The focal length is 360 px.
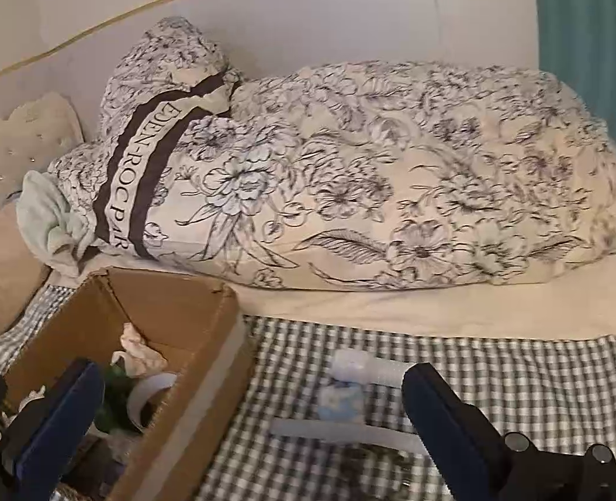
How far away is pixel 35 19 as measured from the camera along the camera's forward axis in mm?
1134

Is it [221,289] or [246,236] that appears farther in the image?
[246,236]

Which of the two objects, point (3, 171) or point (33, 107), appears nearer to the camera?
point (3, 171)

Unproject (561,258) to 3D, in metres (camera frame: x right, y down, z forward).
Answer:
(0.416, 0.010, 0.480)

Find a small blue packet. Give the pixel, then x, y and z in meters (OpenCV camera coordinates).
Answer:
(340, 401), at (0.042, 0.174, 0.393)

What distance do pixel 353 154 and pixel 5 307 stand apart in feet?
2.445

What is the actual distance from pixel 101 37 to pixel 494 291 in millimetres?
1642

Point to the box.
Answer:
(191, 428)

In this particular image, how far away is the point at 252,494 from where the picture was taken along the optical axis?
323 mm

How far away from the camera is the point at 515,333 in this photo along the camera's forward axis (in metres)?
0.449

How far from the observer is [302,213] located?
0.532 m

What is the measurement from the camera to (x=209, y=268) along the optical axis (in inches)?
22.47

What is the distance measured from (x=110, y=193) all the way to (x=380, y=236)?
1.537ft

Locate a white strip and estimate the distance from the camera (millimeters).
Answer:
[337, 431], 357 millimeters

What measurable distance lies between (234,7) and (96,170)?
31.32 inches

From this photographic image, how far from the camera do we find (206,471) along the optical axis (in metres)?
0.344

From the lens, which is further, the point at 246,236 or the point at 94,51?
the point at 94,51

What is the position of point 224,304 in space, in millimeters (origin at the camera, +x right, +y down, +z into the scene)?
(-87, 56, 367)

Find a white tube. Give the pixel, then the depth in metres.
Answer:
(363, 369), 0.410 metres

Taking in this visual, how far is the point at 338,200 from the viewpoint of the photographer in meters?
0.528

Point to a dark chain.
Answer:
(378, 463)

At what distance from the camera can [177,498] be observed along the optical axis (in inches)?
10.75
